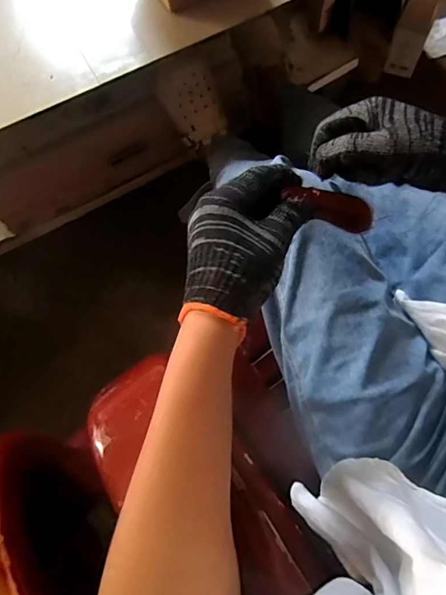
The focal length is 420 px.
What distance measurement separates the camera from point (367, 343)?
0.44 meters

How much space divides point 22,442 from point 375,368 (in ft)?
1.13

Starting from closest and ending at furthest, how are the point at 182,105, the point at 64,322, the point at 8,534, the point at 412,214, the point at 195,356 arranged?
1. the point at 195,356
2. the point at 8,534
3. the point at 412,214
4. the point at 182,105
5. the point at 64,322

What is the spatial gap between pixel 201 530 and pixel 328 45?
1.03 meters

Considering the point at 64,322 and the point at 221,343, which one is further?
the point at 64,322

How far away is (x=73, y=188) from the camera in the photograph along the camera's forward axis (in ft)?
2.74

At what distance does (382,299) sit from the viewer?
17.66 inches

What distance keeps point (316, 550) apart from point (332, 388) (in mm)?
188

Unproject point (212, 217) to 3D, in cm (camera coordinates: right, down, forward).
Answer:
(-0.6, -5.5, 28.4)

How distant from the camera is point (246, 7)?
575mm

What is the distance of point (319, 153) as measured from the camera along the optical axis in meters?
0.33

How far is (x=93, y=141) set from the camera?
770mm

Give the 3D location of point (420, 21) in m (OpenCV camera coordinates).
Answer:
(0.458, -0.641, 0.870)

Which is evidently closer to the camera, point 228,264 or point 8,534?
point 228,264

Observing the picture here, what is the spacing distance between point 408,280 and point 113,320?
62.4 centimetres

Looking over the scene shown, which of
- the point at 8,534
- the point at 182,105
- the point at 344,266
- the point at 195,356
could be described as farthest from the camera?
the point at 182,105

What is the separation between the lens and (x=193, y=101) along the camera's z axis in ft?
2.33

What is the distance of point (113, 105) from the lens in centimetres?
71.2

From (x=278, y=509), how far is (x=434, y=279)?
0.33 metres

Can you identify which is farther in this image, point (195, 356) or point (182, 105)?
point (182, 105)

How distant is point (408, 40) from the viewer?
0.89m

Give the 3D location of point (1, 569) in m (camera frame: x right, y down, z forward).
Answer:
(-0.146, 0.179, 0.327)

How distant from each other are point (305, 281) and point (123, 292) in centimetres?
57.8
